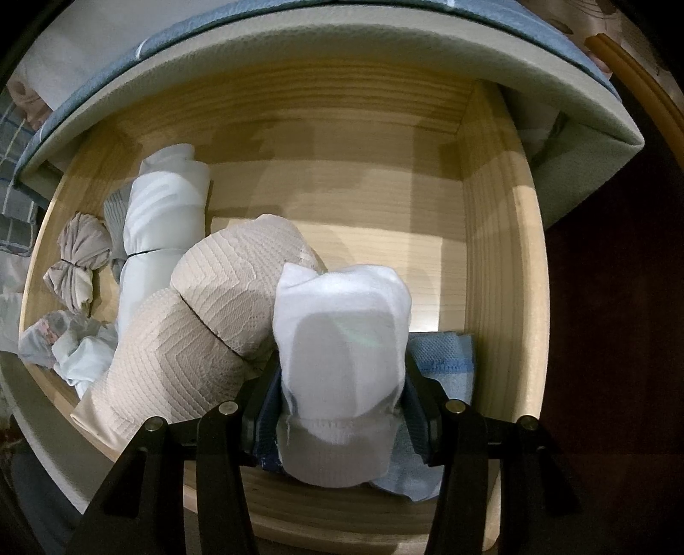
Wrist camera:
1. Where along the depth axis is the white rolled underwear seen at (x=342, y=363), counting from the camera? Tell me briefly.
Somewhere near 94 mm.
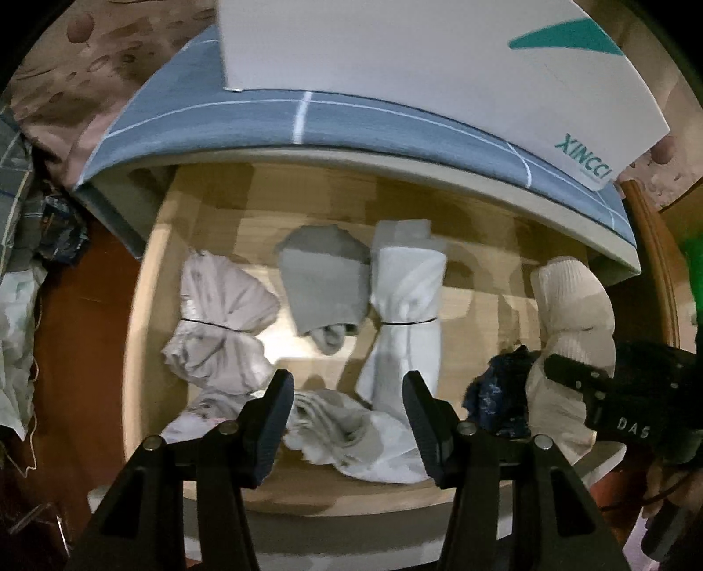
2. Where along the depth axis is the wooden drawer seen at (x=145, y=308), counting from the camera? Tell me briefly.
Somewhere near 138 mm.
